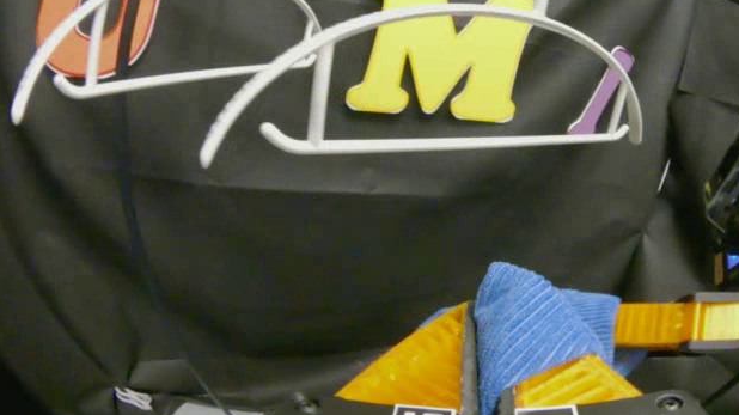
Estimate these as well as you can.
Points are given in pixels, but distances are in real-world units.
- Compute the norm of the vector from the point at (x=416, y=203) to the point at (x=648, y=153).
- approx. 58.2 cm
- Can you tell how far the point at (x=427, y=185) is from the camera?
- approx. 70.2 cm
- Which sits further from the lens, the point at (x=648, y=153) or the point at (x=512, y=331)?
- the point at (x=648, y=153)
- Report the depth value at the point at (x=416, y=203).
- approx. 71.9 cm
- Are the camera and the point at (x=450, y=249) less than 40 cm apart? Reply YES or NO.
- NO
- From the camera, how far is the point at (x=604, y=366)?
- approx. 8.2 cm
